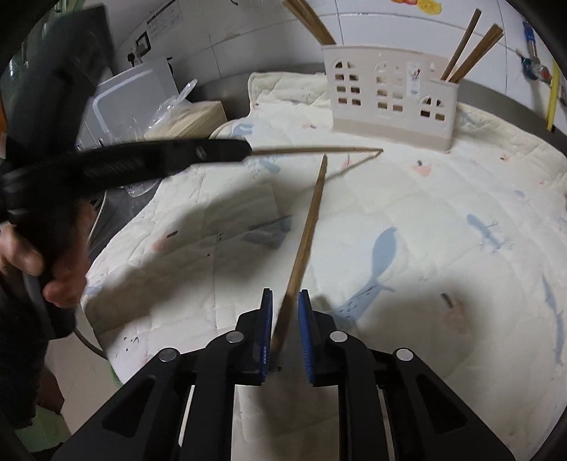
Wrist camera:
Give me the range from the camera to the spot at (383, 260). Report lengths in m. 0.145 m.
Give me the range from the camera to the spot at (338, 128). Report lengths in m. 0.305 m.
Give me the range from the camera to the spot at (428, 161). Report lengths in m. 0.218 m.
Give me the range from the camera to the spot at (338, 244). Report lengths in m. 0.164 m.
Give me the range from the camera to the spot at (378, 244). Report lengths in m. 0.155 m.
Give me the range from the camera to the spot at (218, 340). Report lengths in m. 0.075 m.
